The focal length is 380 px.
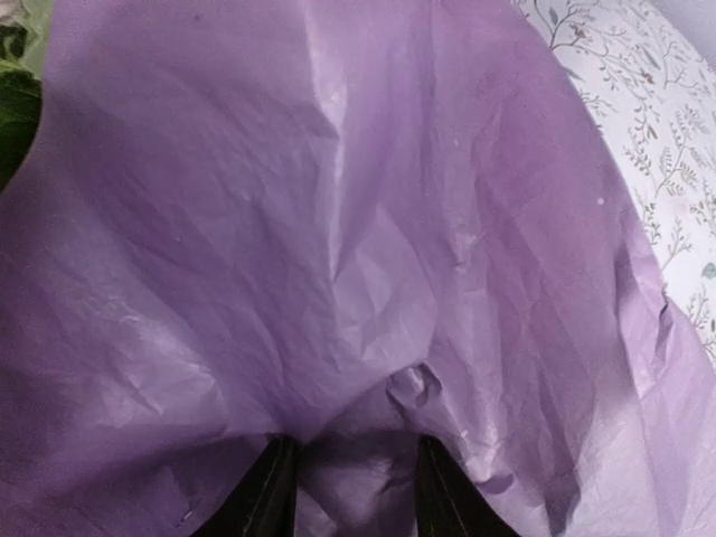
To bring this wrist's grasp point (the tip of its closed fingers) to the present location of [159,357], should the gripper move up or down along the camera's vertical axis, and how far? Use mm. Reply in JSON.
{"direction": "up", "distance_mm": 27}

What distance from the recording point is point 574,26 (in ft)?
0.710

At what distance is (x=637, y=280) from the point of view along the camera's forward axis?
0.486ft

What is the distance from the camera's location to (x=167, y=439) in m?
0.086

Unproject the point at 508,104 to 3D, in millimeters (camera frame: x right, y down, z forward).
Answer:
(72, -74, 158)

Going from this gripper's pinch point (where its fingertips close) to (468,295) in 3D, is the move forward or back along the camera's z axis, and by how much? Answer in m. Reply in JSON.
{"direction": "forward", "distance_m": 0.023}

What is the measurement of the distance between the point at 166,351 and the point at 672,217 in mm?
254

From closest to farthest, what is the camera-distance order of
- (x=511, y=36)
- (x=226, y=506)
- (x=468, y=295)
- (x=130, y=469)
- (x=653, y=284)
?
1. (x=226, y=506)
2. (x=130, y=469)
3. (x=468, y=295)
4. (x=653, y=284)
5. (x=511, y=36)

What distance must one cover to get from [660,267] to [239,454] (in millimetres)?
205

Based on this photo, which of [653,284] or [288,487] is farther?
[653,284]

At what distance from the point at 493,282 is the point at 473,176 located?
0.041m

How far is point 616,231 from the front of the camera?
155mm

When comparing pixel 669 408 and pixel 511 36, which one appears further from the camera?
pixel 511 36

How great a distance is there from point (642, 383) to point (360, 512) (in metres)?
0.134

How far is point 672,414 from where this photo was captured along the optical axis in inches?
5.05

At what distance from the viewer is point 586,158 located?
16.5 centimetres

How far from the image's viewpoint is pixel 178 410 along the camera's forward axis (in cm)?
8.8

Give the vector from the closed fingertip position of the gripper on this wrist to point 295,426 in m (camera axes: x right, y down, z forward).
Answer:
(-0.016, -0.007, 0.003)

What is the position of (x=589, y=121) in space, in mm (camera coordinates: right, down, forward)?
(131, -80, 176)

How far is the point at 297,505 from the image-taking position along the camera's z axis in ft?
0.293

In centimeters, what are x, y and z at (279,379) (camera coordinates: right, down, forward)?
(-2.0, 3.1, 9.7)

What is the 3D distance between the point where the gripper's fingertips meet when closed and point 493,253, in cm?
8.0

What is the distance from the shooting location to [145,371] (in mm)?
88

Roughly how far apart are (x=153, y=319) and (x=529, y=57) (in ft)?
0.724

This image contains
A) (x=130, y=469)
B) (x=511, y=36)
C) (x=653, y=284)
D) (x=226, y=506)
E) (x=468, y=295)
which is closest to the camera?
(x=226, y=506)

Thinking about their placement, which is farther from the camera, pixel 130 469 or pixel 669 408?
pixel 669 408

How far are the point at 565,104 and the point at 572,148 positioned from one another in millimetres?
32
